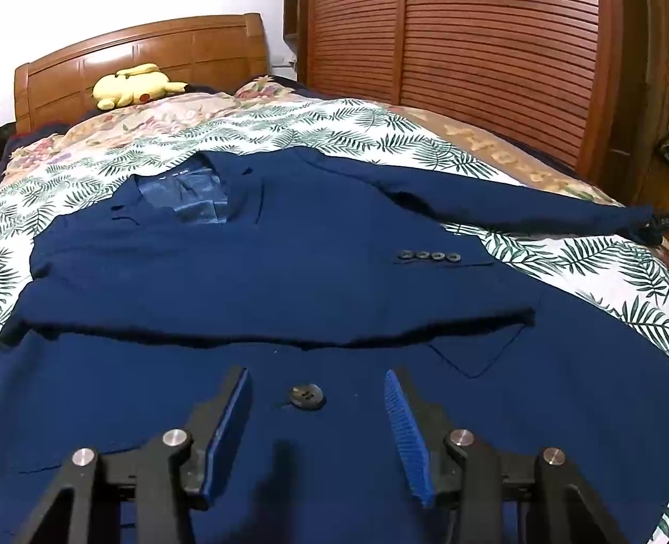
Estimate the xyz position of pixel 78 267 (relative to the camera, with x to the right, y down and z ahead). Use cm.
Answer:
(-23.7, -0.8, 23.4)

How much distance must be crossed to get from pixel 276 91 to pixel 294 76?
0.598 metres

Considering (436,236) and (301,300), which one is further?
(436,236)

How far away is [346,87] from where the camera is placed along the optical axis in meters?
1.238

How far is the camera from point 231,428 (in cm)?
8.1

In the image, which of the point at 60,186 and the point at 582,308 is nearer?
the point at 582,308

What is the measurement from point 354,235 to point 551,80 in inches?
27.54

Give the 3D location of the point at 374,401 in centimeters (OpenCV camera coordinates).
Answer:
(2.3, 7.3, 17.2)

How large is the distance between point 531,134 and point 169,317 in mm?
857

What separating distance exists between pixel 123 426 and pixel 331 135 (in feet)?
2.077

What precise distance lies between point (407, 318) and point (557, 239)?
0.283 m

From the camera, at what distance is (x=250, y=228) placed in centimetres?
33.6

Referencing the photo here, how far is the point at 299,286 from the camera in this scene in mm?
254

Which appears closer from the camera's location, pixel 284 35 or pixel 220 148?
pixel 220 148

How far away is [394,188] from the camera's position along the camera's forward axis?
0.391 m

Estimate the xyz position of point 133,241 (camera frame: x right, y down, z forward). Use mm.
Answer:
(-211, -35, 295)

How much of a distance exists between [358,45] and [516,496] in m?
1.408

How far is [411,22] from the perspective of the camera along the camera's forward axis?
2.674 ft

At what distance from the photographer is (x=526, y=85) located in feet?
2.010

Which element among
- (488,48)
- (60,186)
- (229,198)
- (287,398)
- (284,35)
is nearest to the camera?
(287,398)

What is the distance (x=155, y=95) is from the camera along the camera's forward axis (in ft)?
3.958

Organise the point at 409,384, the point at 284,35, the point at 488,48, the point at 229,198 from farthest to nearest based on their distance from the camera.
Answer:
the point at 284,35 → the point at 488,48 → the point at 229,198 → the point at 409,384

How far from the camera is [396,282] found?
256 mm
